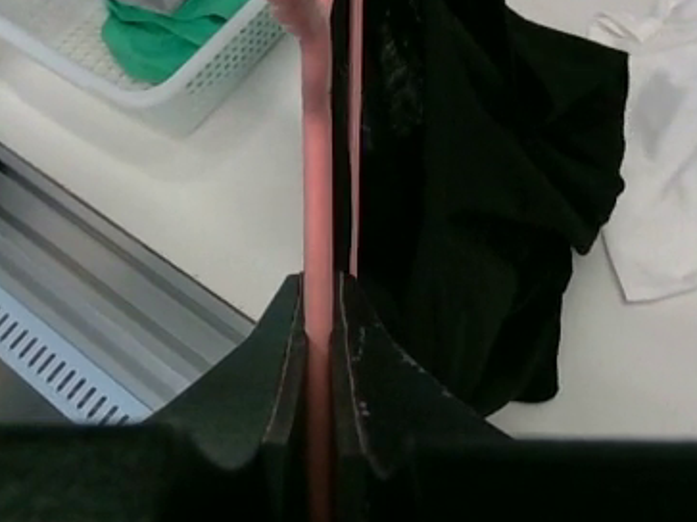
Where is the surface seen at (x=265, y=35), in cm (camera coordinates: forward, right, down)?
(61.8, -7.0, -19.1)

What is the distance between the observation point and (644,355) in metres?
0.519

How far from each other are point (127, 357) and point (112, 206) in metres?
0.134

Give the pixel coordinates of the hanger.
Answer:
(319, 225)

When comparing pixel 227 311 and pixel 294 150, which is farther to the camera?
pixel 294 150

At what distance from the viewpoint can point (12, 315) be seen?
56.6 centimetres

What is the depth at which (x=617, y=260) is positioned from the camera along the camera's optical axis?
54.5 cm

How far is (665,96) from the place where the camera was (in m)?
0.575

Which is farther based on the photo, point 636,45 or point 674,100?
point 636,45

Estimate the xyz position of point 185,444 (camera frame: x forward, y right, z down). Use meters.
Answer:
(0.035, -0.008, 0.008)

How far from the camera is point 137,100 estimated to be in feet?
1.706

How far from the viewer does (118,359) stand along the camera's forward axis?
1.786ft

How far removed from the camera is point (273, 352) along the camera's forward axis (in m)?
0.099

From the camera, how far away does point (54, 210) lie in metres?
0.605

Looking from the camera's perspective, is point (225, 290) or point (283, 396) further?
point (225, 290)

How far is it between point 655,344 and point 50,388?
0.424 metres

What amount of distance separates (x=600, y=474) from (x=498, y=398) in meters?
0.462

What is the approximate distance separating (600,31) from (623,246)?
0.664ft
